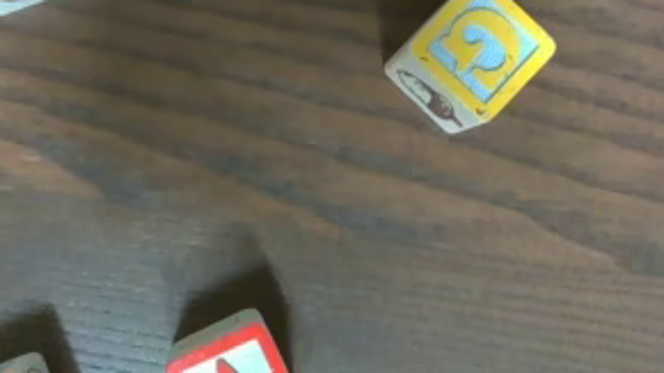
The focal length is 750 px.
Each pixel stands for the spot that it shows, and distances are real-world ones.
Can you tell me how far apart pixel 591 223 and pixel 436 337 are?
6.0 centimetres

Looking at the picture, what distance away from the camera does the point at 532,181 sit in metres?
0.244

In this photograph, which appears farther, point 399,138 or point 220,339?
point 399,138

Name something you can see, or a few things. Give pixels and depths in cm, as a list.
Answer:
- yellow cube (470, 49): 21.1 cm

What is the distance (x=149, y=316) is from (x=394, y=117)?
0.097 metres

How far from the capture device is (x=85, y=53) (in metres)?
0.223

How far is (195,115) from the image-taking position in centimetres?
22.7

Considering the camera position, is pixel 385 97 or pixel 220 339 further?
pixel 385 97

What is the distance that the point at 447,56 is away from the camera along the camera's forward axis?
210mm

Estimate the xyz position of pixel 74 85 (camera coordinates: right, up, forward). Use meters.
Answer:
(-0.080, 0.031, 0.222)

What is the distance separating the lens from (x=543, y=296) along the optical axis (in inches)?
9.56

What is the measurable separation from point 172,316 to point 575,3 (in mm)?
159

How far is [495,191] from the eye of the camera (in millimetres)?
242

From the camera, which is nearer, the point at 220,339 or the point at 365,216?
the point at 220,339

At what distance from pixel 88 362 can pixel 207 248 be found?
0.167 ft

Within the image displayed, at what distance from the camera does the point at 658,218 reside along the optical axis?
250 mm

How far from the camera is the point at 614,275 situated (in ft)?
0.809

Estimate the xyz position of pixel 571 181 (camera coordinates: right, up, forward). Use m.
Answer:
(0.072, 0.001, 0.246)
